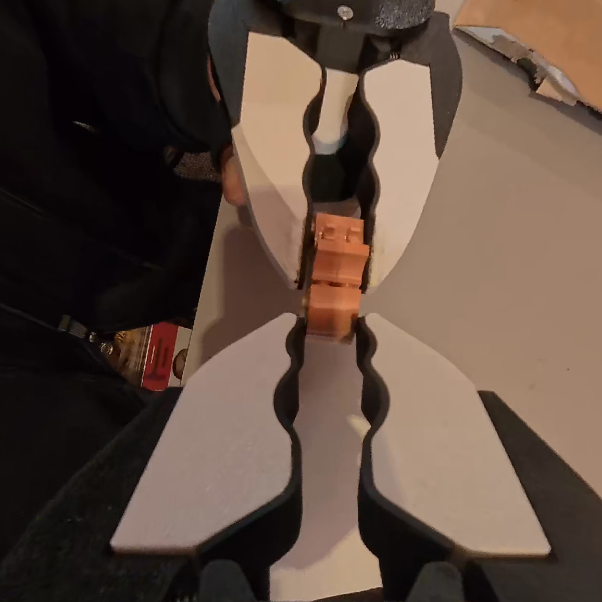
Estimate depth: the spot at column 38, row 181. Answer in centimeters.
24.8 centimeters
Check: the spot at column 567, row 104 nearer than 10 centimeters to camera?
no
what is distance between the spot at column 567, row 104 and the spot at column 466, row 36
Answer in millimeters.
83 millimeters
